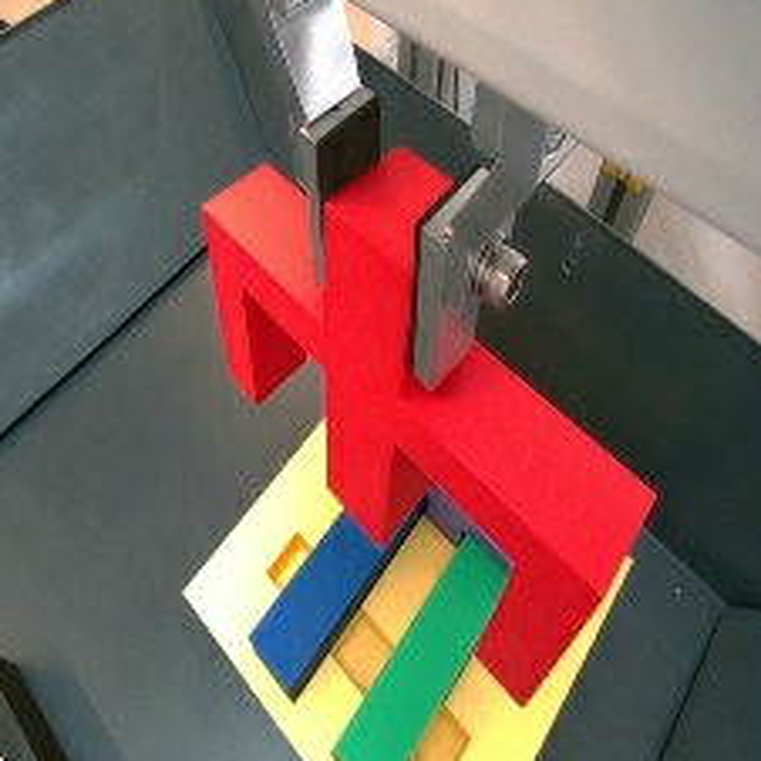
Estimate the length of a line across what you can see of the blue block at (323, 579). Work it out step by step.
Physical span ≈ 4.1 cm
Opposite edges: (303, 565), (358, 602)
Span in the image = √((358 - 303)² + (602 - 565)²) = 66 px
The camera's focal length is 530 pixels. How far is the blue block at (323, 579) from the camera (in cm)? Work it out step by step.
Distance from the camera = focal length · physical span / span in the image = 530 · 4.1 / 66 = 32.9 cm
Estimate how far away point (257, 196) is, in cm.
18.5
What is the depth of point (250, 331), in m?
0.203
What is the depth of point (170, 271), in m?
0.540
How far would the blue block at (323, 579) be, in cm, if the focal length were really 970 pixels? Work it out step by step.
Distance from the camera = focal length · physical span / span in the image = 970 · 4.1 / 66 = 60.3 cm
